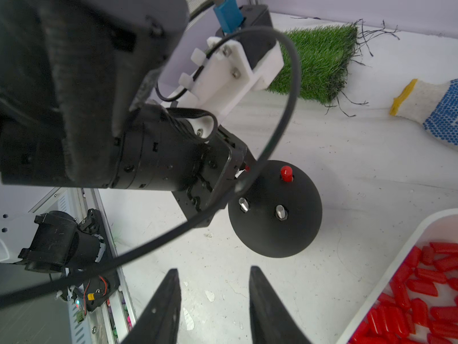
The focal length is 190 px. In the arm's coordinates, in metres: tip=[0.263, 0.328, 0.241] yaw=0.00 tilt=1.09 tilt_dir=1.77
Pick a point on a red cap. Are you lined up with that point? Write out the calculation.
Red cap: pixel (286, 171)
Where the gripper would land, going straight down: (269, 297)
Gap right in the image: about 0.050 m
Gap up in the image: about 0.102 m
Image right, in the arm's axes = (cos(yaw), sin(yaw)) = (cos(0.00), sin(0.00)) = (1.000, 0.000)
Image up, in the arm's axes = (-sin(yaw), cos(yaw)) = (0.000, 1.000)
Move = gap right * image right + gap up * image up = 0.050 * (1.000, 0.000) + 0.102 * (0.000, 1.000) = (0.050, 0.102) m
Target = tip + move = (0.263, 0.328) + (0.050, 0.102) = (0.313, 0.430) m
Length of the move = sqrt(0.050^2 + 0.102^2) = 0.114 m
Lined up (within 0.02 m)? 0.114 >= 0.02, so no
